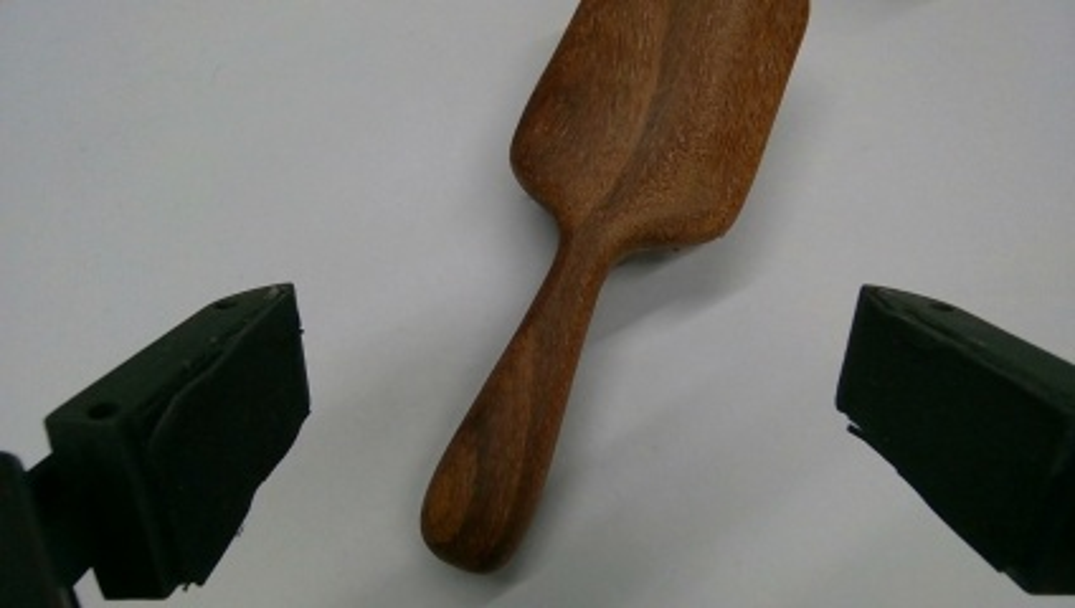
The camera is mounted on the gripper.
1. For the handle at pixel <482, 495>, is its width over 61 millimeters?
nope
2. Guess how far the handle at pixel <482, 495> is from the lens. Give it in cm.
14.9 centimeters
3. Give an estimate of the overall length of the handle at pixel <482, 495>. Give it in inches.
4.0 inches
